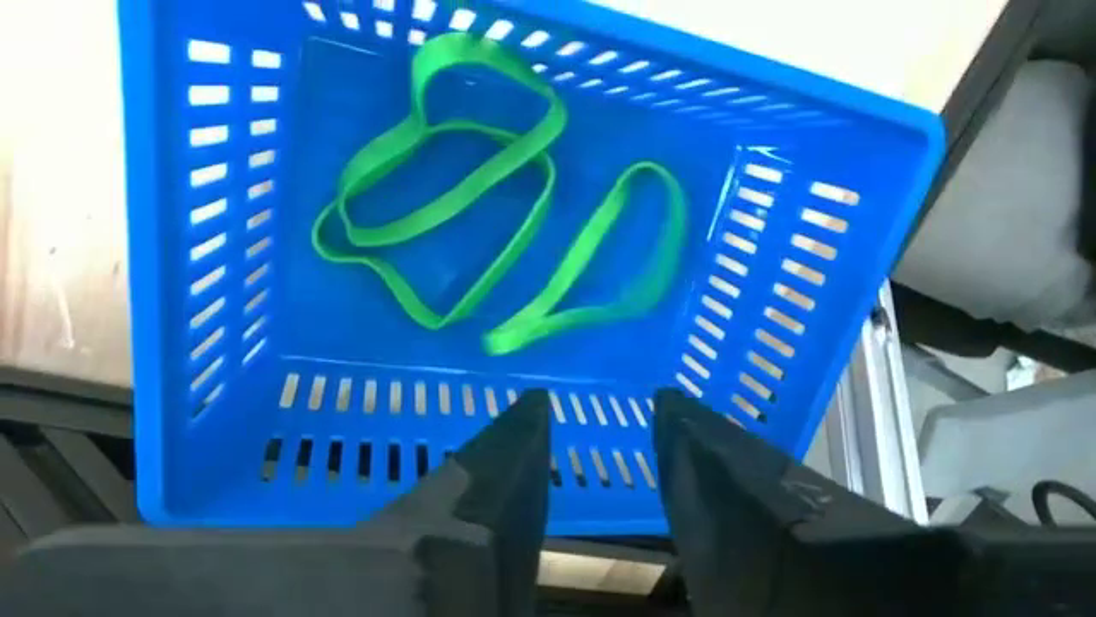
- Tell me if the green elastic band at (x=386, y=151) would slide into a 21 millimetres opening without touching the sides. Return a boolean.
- false
